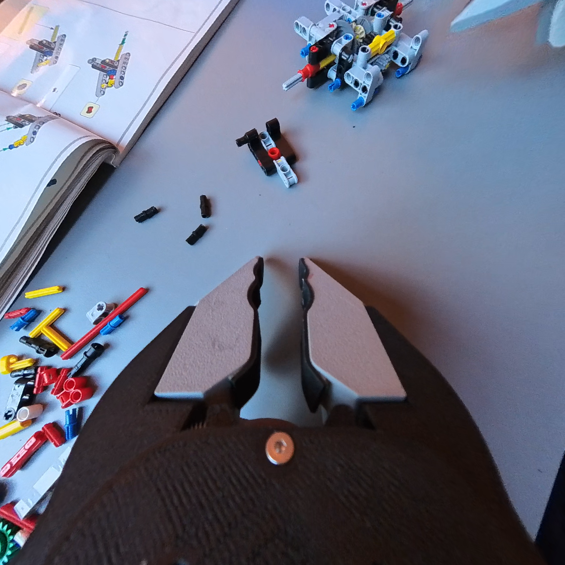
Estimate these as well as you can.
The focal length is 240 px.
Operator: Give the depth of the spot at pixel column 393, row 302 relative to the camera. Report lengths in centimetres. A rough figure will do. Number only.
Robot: 14
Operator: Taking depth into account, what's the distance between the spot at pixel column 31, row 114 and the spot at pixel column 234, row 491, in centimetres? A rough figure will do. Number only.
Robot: 27
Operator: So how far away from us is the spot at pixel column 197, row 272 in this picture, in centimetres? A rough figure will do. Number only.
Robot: 16
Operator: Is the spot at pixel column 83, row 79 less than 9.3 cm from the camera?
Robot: no
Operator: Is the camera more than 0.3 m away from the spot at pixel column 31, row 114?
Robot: no
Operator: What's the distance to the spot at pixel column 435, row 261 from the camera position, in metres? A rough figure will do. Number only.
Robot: 0.15
